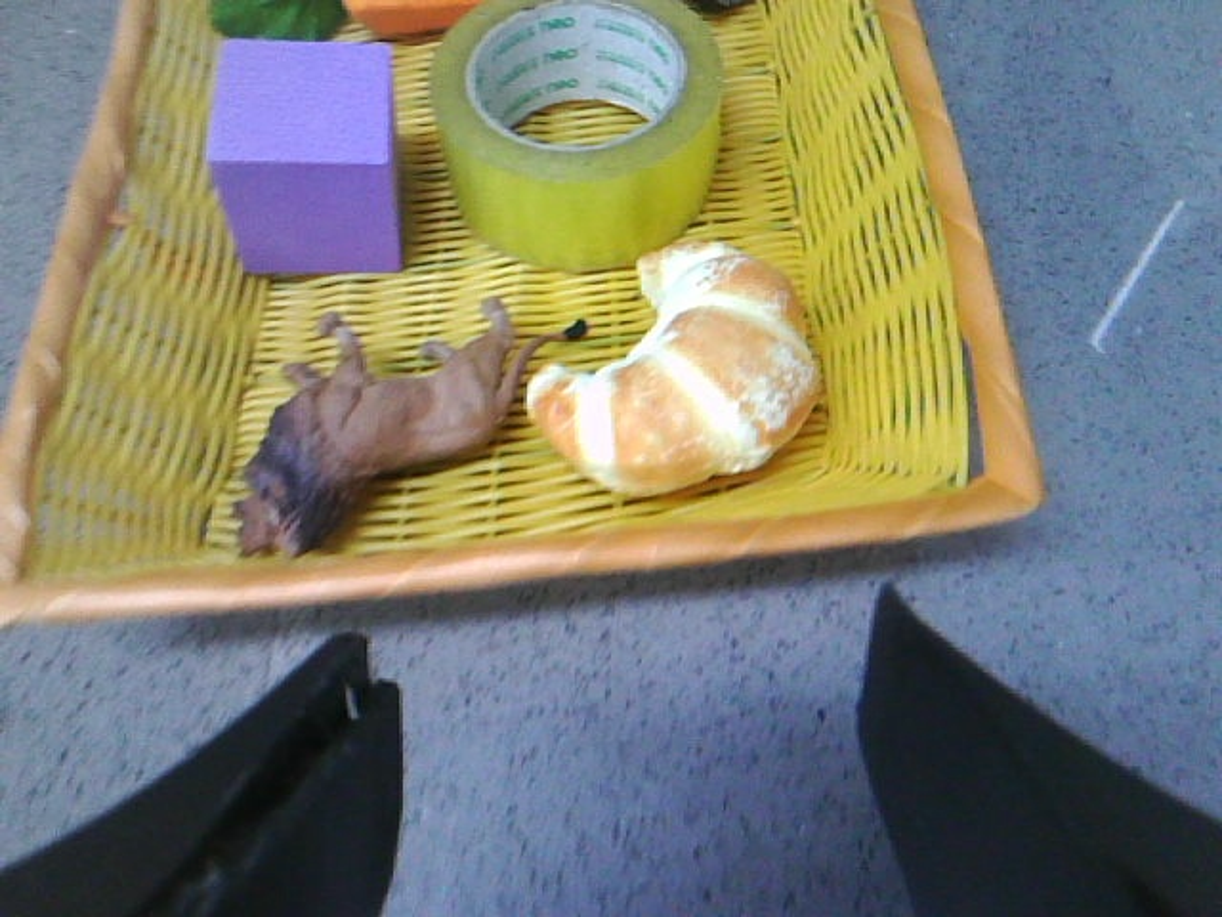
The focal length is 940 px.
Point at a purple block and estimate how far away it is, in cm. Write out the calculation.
Pixel: (302, 109)
Edge pixels: (299, 42), (306, 271)
Size in the image = √((306 − 299)² + (271 − 42)²) = 229 px
True size ≈ 8.2 cm
Depth = focal length × true size / size in the image = 940 × 8.2 / 229 = 33.7 cm
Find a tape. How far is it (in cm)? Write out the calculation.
Pixel: (558, 205)
Edge pixels: (442, 135), (718, 135)
Size in the image = 718 − 442 = 276 px
True size ≈ 10.1 cm
Depth = focal length × true size / size in the image = 940 × 10.1 / 276 = 34.4 cm
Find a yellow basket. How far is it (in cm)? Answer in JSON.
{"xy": [149, 383], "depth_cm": 31.2}
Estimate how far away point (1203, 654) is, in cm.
29.3
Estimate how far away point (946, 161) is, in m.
0.31
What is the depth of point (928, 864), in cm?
9.6
